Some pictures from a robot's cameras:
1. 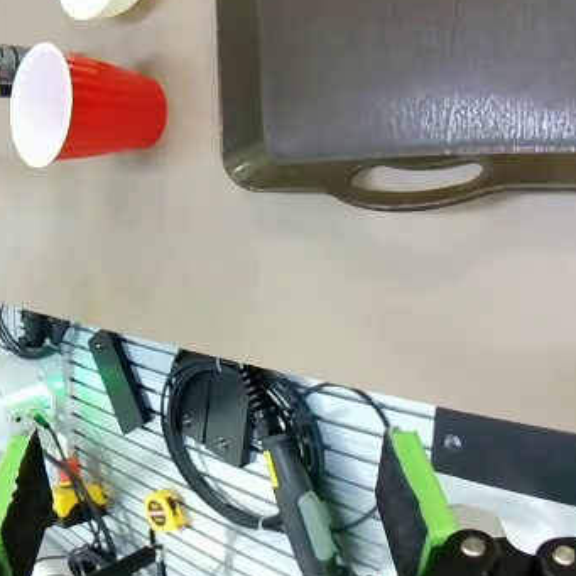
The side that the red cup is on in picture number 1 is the left.
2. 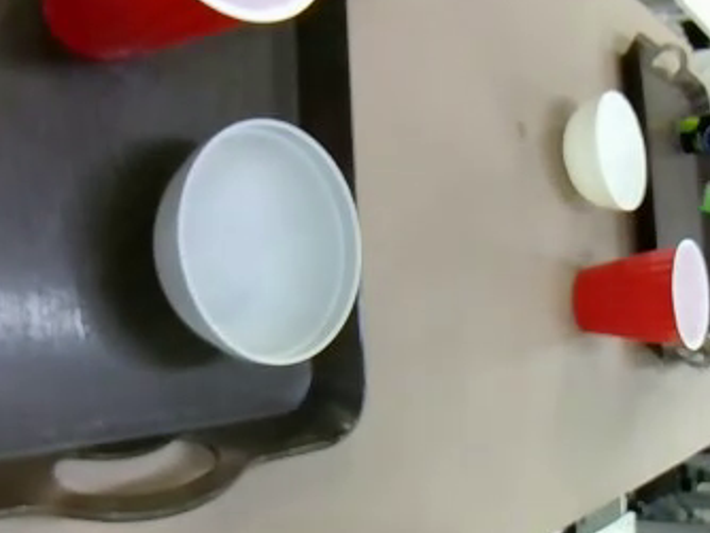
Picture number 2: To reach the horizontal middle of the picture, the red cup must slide left.
